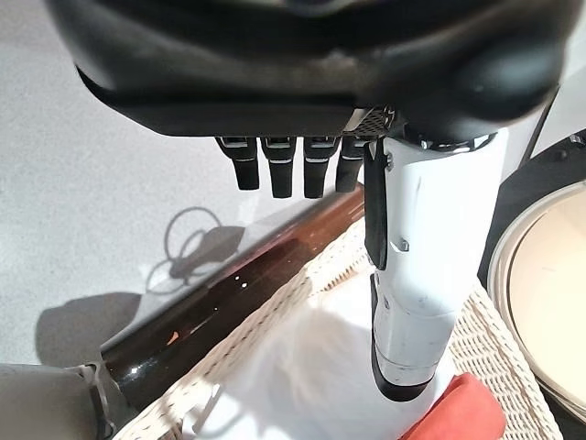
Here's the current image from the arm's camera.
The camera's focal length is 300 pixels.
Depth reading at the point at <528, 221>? 0.352 meters
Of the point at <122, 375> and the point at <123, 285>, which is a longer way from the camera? the point at <123, 285>
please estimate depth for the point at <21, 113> 0.499 meters
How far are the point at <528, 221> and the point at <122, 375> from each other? 0.429 meters
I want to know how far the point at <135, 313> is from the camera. 0.487 meters
